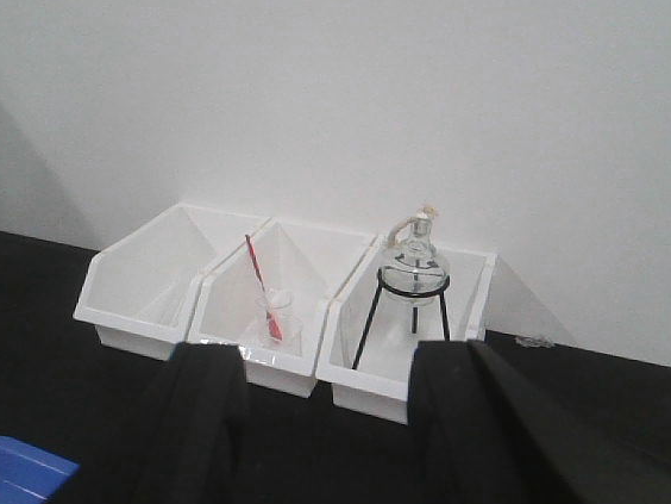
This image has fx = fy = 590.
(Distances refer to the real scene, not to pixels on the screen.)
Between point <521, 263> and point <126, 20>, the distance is 24.0 in.
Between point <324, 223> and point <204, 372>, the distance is 28.2 in.
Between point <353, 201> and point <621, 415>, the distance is 15.7 in.
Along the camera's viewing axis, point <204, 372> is 4.2 in out.
